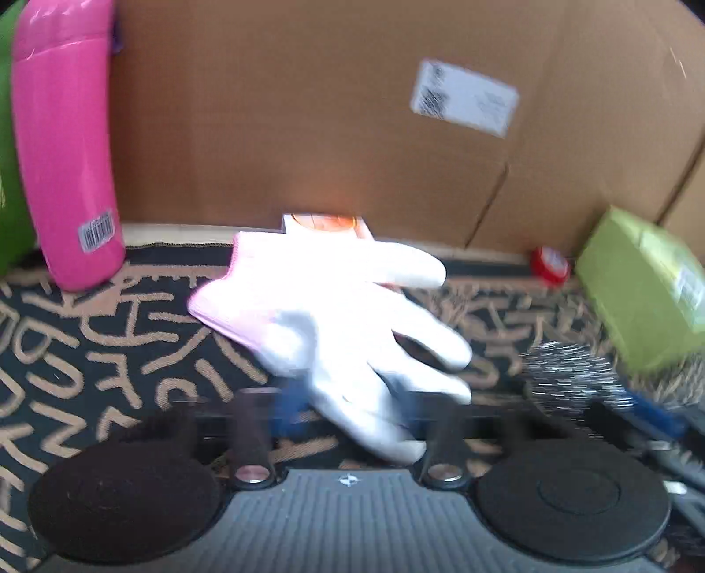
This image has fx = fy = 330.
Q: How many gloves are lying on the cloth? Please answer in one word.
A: One
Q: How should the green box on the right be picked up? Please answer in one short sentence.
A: Grip it gently by its opposite sides to avoid crushing it.
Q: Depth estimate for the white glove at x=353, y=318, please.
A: The depth of the white glove at x=353, y=318 is 171 mm.
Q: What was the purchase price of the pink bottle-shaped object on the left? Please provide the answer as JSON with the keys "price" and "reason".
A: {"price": null, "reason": "The purchase price cannot be determined from the photo."}
